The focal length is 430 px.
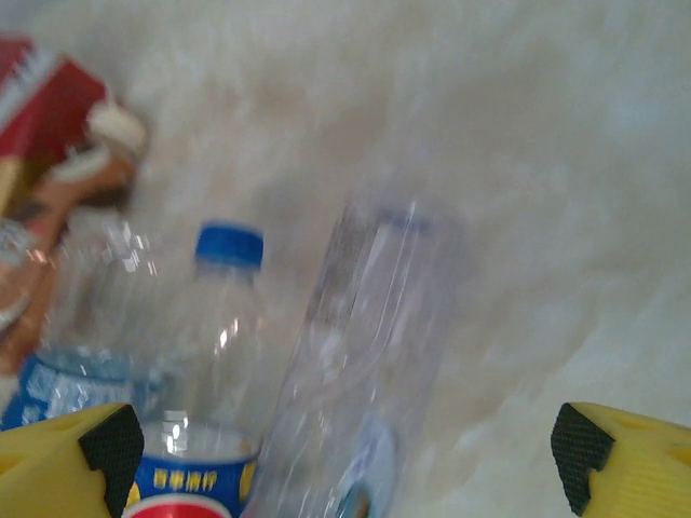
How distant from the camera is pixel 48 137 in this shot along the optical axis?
0.256 metres

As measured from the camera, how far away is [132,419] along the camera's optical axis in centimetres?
9.1

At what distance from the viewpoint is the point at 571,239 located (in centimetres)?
17.5

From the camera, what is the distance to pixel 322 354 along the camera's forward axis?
0.667 ft

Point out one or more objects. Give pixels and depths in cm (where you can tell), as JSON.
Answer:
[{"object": "blue-capped bottle", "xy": [216, 356], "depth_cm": 20.8}, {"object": "bare clear bottle", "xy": [373, 345]}]

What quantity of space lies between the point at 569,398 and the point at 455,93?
0.485 ft

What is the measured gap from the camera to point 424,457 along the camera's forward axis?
176 millimetres

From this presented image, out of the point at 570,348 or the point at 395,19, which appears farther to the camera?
the point at 395,19

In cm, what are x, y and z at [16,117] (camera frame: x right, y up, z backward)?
(-19.1, 8.5, -24.4)

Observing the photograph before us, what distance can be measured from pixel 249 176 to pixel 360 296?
0.325 ft

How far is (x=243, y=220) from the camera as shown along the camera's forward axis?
238 mm

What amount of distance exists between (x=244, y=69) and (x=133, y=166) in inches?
3.70

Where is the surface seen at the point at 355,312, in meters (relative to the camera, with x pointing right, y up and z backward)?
(0.005, -0.023, -0.202)

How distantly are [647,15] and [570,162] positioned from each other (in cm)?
7.4

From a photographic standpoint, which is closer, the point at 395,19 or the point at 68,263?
the point at 68,263

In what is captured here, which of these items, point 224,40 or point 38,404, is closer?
point 38,404

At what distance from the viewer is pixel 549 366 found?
0.167m

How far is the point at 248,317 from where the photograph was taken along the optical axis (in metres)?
0.220
